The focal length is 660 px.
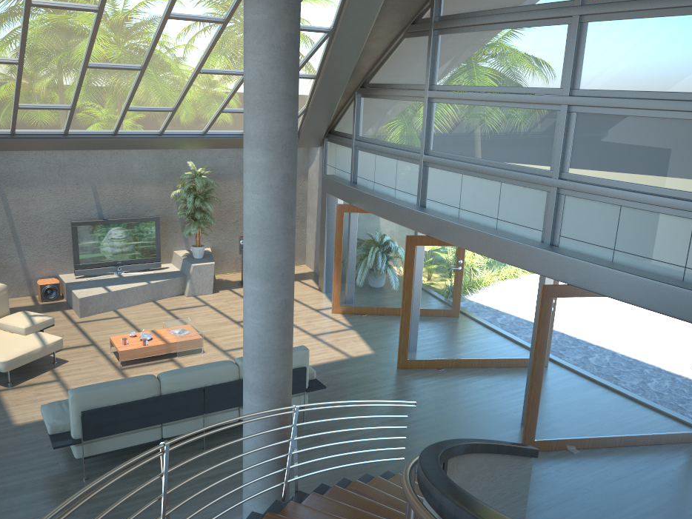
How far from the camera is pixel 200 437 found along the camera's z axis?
365cm

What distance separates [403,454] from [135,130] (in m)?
7.03

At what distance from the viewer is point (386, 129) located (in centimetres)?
1046

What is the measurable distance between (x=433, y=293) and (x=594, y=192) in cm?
302

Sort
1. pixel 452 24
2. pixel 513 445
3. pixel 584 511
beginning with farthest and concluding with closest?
pixel 452 24 → pixel 584 511 → pixel 513 445

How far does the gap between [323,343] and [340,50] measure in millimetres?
4428

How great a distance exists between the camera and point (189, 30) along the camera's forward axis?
8.40 metres

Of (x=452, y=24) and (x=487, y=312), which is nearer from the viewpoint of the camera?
(x=452, y=24)

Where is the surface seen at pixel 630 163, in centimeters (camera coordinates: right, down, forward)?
(281, -95, 655)

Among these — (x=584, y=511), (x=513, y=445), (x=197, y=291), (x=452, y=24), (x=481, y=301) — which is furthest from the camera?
(x=197, y=291)

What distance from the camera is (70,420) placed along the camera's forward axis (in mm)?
6578

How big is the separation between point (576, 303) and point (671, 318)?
120cm

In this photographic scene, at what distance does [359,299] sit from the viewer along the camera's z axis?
11671 mm

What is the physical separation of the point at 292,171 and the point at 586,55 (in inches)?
155

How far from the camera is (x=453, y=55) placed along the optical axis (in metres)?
8.70

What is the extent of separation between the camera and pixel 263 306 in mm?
4755

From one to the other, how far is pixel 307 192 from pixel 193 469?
8.49 metres

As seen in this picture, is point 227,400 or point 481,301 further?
point 481,301

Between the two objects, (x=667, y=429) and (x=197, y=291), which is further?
(x=197, y=291)

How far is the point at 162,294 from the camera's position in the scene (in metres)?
12.1

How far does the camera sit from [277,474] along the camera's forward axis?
513cm

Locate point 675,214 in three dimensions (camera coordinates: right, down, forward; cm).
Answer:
(308, -42, 619)

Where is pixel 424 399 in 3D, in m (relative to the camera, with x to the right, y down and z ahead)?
(1.02, 1.83, 8.58)
